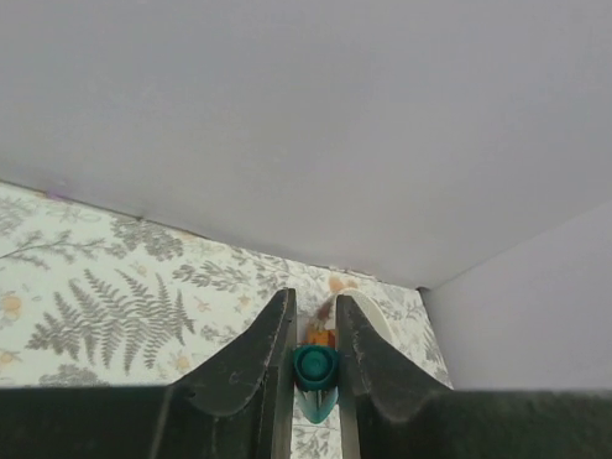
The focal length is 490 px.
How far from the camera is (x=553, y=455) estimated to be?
30 millimetres

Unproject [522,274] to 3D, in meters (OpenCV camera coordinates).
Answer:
(0.380, 0.078, 0.834)

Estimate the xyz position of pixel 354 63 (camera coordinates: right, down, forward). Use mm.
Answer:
(41, -140, 415)

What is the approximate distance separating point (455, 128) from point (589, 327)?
447 millimetres

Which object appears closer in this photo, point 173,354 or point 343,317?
point 343,317

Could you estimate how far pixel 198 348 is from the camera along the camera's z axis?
481 mm

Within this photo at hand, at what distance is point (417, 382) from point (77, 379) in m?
0.374

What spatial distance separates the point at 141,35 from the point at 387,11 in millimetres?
184

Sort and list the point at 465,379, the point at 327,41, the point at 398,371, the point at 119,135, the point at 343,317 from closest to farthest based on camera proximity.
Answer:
the point at 398,371, the point at 343,317, the point at 327,41, the point at 119,135, the point at 465,379

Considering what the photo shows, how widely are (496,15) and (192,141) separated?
285mm

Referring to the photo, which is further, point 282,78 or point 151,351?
point 151,351

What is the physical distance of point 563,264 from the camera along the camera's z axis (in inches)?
31.20

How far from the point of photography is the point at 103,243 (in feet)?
1.523

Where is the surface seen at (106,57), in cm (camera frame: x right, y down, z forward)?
(-14.4, -12.4, 35.8)

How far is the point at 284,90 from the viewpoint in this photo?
424 mm

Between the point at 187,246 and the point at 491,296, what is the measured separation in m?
0.576

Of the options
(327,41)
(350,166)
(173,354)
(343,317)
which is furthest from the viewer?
(350,166)

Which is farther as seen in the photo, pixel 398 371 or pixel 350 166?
pixel 350 166

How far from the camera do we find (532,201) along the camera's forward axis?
0.716m

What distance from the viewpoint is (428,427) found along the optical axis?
0.037 metres

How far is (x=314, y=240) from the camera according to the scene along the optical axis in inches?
26.23

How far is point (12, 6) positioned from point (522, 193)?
0.629 m

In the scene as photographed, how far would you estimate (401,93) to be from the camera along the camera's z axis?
45.8 cm
